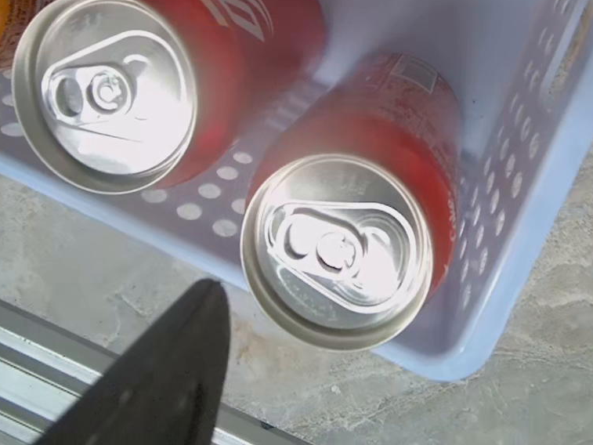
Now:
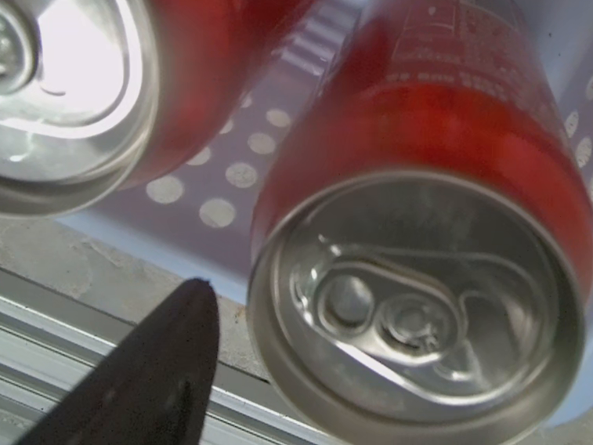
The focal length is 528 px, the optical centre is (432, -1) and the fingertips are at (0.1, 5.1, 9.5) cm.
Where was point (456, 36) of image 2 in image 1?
[377, 90]
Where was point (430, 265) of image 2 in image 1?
[346, 213]
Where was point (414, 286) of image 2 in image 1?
[336, 227]
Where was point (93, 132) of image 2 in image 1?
[158, 144]
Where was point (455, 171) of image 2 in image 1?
[357, 154]
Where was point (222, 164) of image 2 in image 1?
[228, 198]
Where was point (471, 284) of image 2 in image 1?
[370, 225]
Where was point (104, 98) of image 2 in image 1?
[166, 122]
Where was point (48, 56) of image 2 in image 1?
[138, 98]
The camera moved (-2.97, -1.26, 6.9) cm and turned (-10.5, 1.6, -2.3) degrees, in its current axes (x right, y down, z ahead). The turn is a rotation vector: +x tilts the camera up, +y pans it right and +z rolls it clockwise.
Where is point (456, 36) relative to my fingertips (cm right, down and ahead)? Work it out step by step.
In image 1: (377, 90)
Lens distortion: small
With the camera's turn undone = (377, 90) rotated by (10.5, -1.6, 2.3) degrees = (361, -10)
Disparity in x = 361 - 456 = -95 px
Pixels from centre = 361 - 432 = -71 px
Depth = (focal length · move right - pixels from centre · move ahead) / disparity = (528 · (-2.97) - (-71) · 6.9) / (-95) = (-1568.16 - (-489.9)) / (-95) = -1078.26 / (-95) = 11.4 cm
Right of the camera = (x - centre x) · depth / focal length = (456 - 432) · 11.4 / 528 = 0.5 cm
Down from the camera = (y - centre y) · depth / focal length = (36 - (-1)) · 11.4 / 528 = 0.8 cm
Offset = (right, down, depth) - fingertips = (0.5, 0.8, 11.4) - (0.1, 5.1, 9.5) = (0.4, -4.3, 1.9) cm
Between the fingers? no
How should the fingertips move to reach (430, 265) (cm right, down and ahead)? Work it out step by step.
In image 1: (346, 213)
Lens distortion: small
With the camera's turn undone = (346, 213) rotated by (10.5, -1.6, 2.3) degrees = (330, 104)
Disparity in y = 104 - 265 = -161 px
Pixels from centre = 104 - (-1) = 105 px
Depth = (focal length · move down - pixels from centre · move ahead) / disparity = (528 · (-1.26) - 105 · 6.9) / (-161) = (-665.28 - 724.5) / (-161) = -1389.78 / (-161) = 8.6 cm
Right of the camera ≈ 0.0 cm
Down from the camera ≈ 4.0 cm
Offset = (right, down, depth) - fingertips = (0.0, 4.0, 8.6) - (0.1, 5.1, 9.5) = (-0.1, -1.1, -0.9) cm
Between the fingers? maybe
